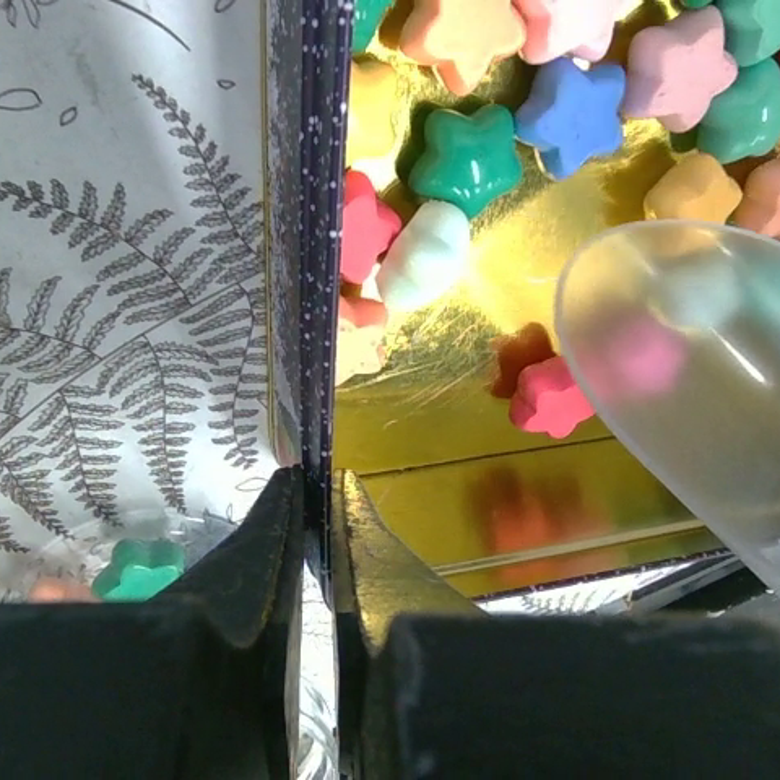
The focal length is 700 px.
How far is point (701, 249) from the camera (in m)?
0.152
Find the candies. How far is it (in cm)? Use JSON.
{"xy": [613, 83], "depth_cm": 14.0}
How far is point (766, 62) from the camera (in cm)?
14.8
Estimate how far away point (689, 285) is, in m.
0.153
